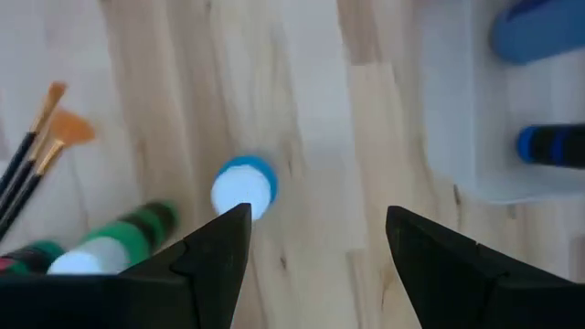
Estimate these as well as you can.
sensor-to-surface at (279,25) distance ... 227 millimeters.
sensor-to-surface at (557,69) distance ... 245 millimeters.
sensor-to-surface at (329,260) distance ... 248 millimeters.
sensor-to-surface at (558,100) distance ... 247 millimeters.
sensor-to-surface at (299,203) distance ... 242 millimeters.
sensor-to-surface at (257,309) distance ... 249 millimeters.
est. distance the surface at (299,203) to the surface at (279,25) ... 140 millimeters.
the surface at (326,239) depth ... 246 millimeters.
